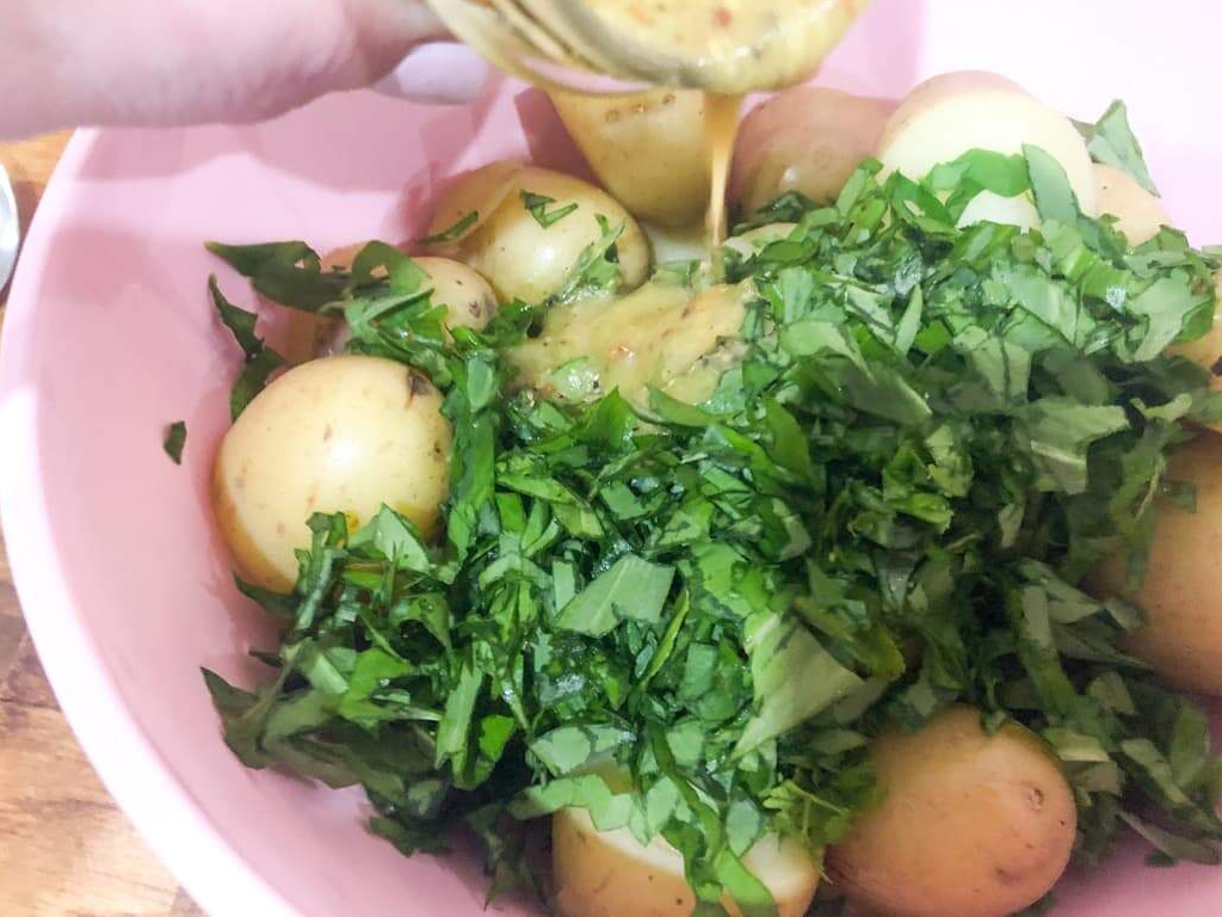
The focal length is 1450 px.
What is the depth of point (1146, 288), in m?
0.259
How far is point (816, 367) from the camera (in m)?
0.248
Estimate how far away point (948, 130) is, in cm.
28.0
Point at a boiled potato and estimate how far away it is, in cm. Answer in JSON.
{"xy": [328, 459], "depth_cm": 25.6}
